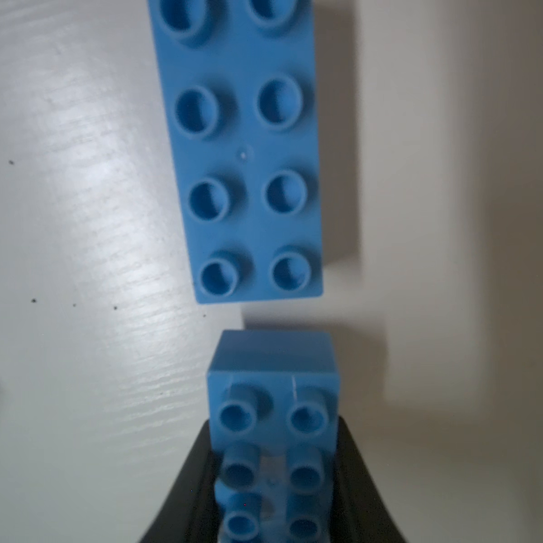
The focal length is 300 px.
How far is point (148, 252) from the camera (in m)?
0.09
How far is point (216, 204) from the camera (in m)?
0.07
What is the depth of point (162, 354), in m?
0.10
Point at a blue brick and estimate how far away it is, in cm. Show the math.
Location: (271, 376)
Edges: (210, 436), (336, 436)
Span in the image = 336 - 210 = 126 px
True span ≈ 3.1 cm
Distance = focal length · true span / span in the image = 300 · 3.1 / 126 = 7.4 cm
